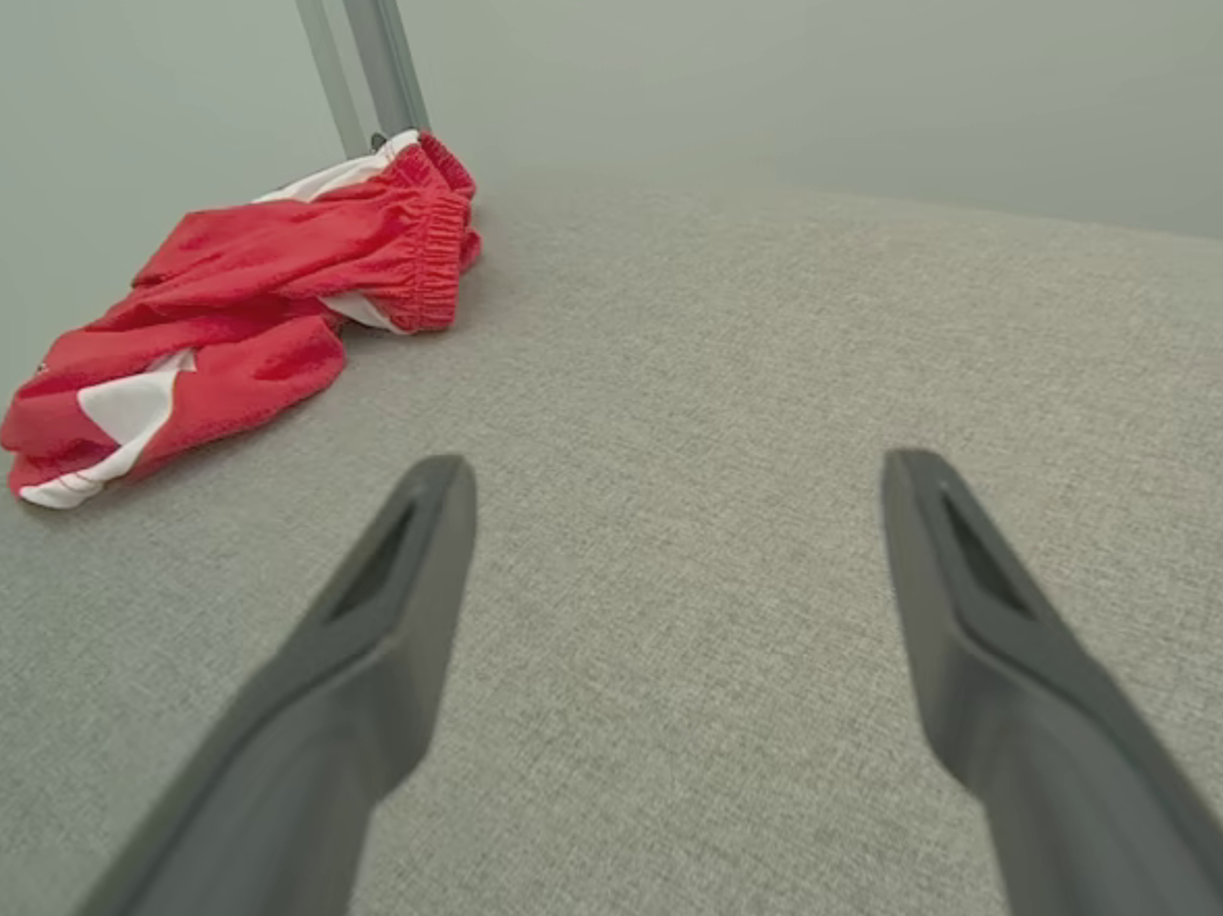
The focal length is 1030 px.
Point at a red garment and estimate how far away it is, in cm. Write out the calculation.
Position in the image: (212, 349)
Endpoints: (7, 413), (470, 213)
Apparent size = sqrt((470 - 7)^2 + (413 - 213)^2) = 504 px
Actual size ≈ 19.1 cm
Distance from the camera = focal length * actual size / apparent size = 1030 * 19.1 / 504 = 39.0 cm
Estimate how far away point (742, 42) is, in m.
0.832
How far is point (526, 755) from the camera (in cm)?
24.7
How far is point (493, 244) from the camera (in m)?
0.518
